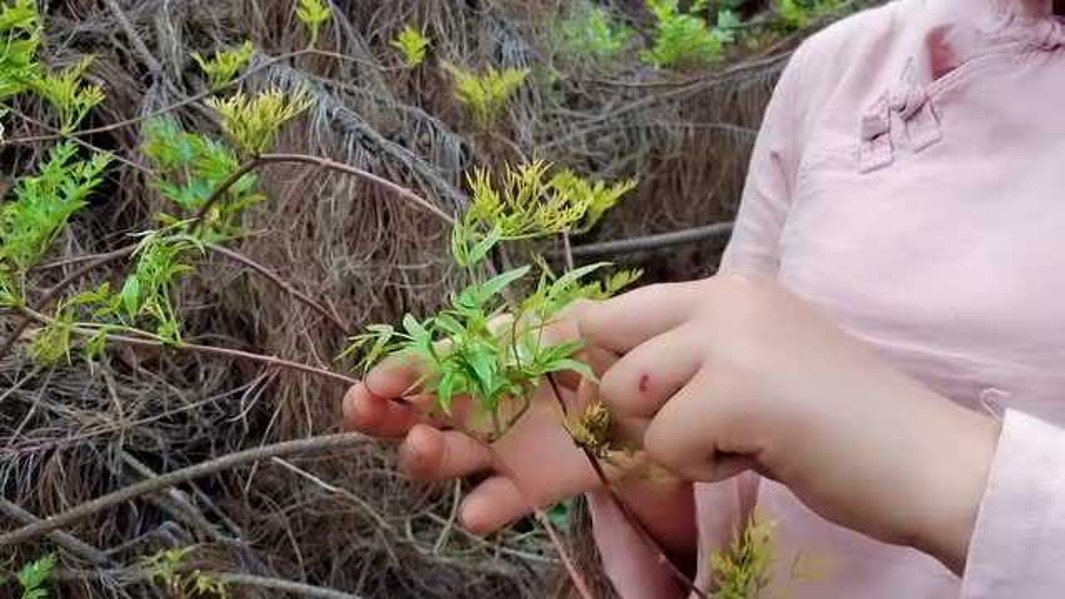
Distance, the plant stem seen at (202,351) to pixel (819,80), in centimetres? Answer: Approximately 27.5 cm.
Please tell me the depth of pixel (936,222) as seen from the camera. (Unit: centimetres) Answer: Approximately 68.4 cm.
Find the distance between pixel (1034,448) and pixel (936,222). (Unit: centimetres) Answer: Approximately 15.2 cm.
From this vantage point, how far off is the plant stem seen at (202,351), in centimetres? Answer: Approximately 69.4 cm.
